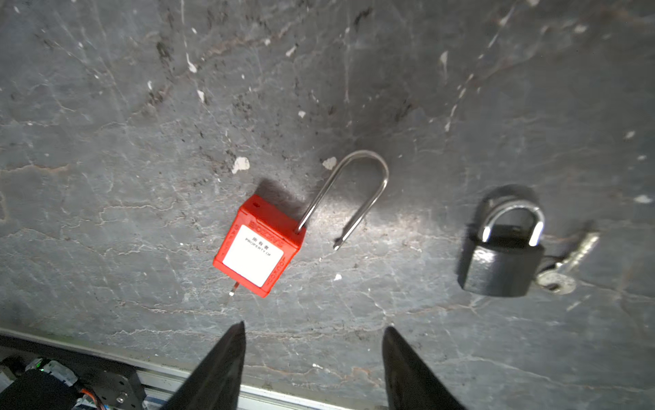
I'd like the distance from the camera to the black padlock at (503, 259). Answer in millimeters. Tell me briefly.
114 millimeters, roughly.
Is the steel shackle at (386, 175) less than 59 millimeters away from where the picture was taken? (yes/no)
no
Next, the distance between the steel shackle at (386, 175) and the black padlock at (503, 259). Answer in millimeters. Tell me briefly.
Best guess: 69 millimeters.
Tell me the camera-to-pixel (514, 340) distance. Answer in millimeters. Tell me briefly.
146 millimeters or so.
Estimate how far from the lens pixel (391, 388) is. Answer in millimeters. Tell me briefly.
The camera is 87 millimeters from pixel (391, 388).
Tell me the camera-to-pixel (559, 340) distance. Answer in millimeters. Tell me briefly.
The depth is 140 millimeters.
